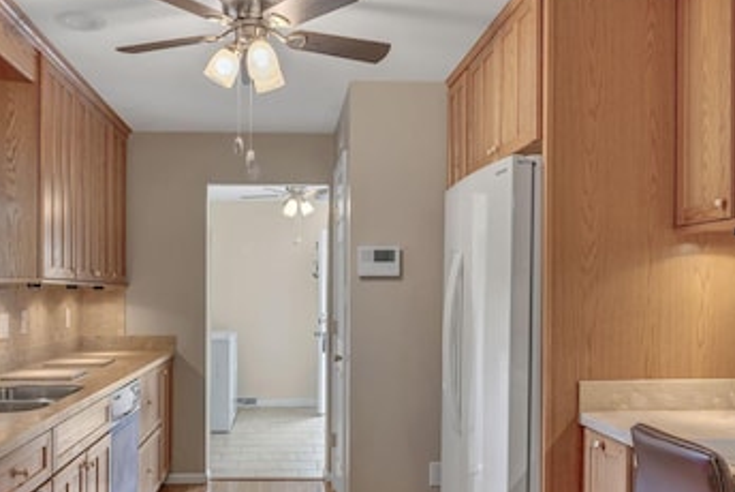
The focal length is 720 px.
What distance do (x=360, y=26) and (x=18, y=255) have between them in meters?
1.78

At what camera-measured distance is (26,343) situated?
3666 millimetres

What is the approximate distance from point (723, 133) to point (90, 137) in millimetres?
3133

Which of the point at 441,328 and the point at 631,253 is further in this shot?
the point at 441,328

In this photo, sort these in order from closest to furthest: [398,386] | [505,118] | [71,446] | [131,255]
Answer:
[71,446] < [505,118] < [398,386] < [131,255]

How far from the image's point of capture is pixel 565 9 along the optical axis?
2556mm

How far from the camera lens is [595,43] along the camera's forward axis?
2.56 meters

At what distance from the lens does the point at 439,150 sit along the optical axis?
3.93m

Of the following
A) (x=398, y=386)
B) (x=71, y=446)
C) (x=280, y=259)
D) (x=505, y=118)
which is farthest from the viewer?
(x=280, y=259)

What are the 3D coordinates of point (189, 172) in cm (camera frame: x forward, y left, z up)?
(490, 124, 50)

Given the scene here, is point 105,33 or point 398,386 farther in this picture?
point 398,386

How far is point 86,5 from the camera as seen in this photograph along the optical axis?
2.75 meters

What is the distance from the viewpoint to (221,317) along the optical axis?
8.07 meters

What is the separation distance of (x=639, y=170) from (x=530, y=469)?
3.58 feet

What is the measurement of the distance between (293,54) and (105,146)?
1.59m

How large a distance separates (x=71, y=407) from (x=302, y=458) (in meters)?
3.39

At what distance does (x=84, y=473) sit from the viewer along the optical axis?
8.55 ft

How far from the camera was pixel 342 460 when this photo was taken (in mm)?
4109

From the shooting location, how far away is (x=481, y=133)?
3320 millimetres

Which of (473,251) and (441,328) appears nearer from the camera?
(473,251)

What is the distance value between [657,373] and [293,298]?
233 inches

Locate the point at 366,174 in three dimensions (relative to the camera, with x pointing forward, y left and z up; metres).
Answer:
(3.86, 0.02, 0.37)

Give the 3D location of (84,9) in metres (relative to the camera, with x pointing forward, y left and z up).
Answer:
(2.79, 1.11, 0.92)
